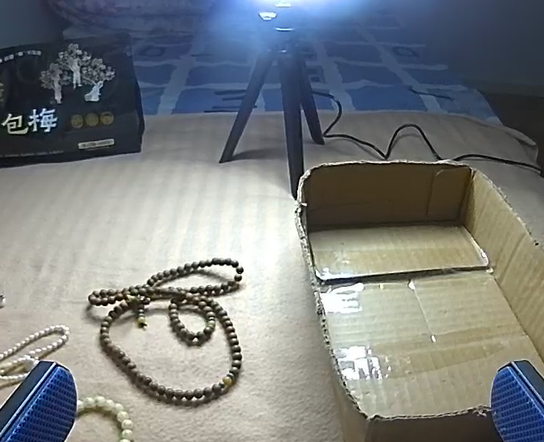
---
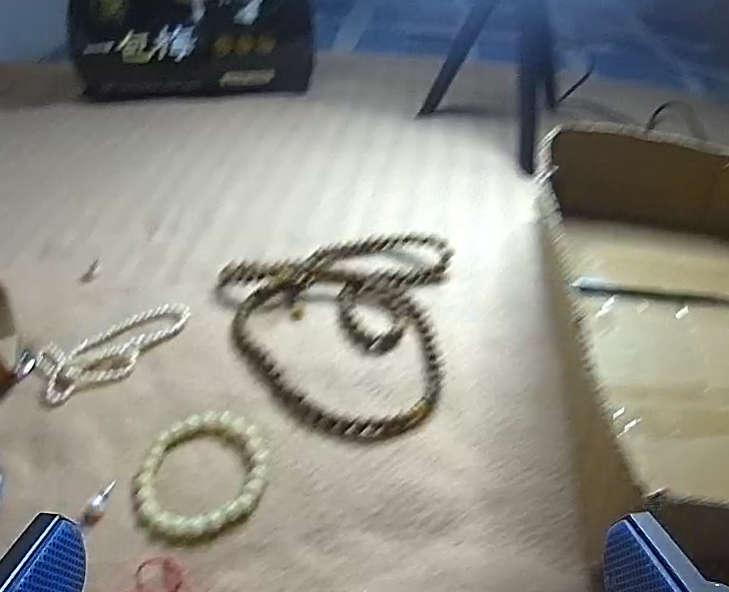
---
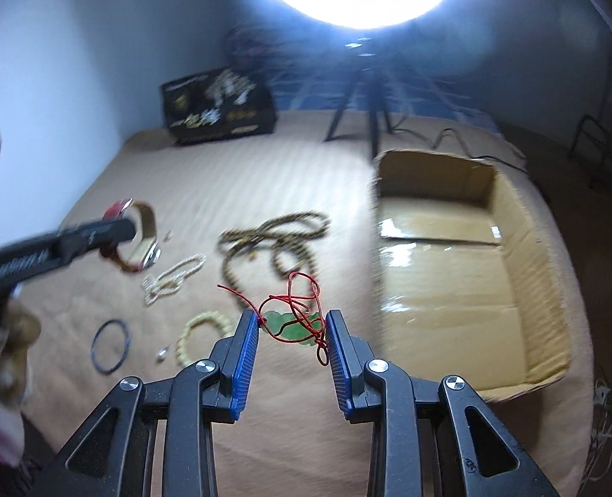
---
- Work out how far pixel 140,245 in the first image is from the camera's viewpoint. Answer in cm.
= 45.0
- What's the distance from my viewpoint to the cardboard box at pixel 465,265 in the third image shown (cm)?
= 23.8
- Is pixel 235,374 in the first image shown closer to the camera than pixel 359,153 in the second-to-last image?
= yes
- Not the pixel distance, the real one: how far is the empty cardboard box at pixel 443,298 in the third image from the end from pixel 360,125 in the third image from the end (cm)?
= 34.8
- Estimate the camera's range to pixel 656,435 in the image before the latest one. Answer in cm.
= 25.5
